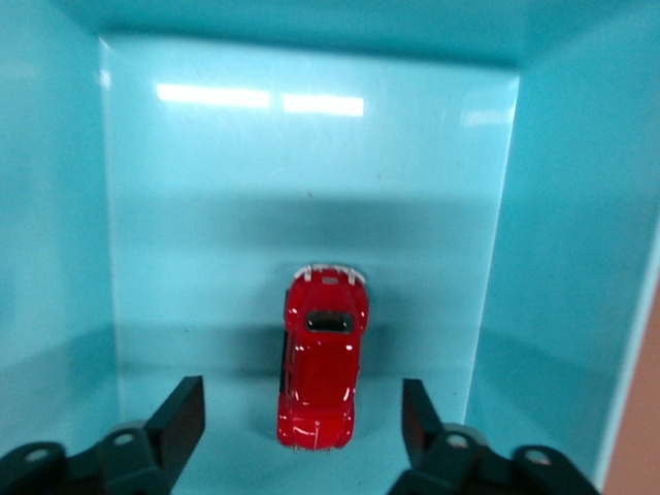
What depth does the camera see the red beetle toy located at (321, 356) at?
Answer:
It's 20.2cm away.
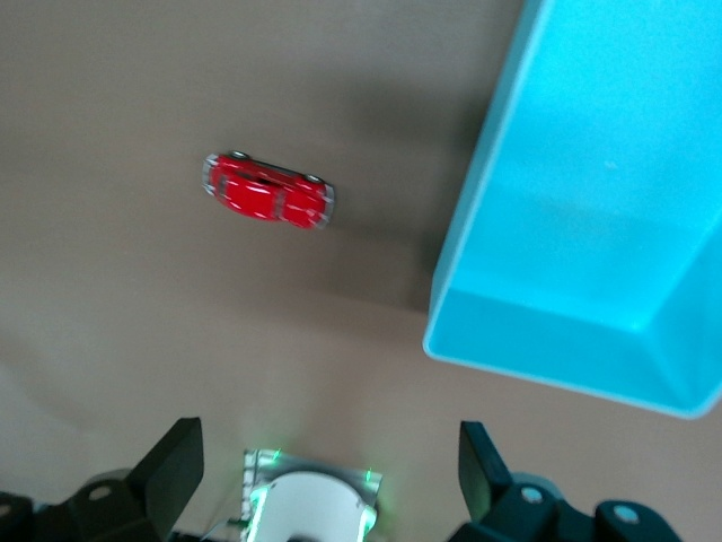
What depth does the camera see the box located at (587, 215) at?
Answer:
It's 38.7cm away.
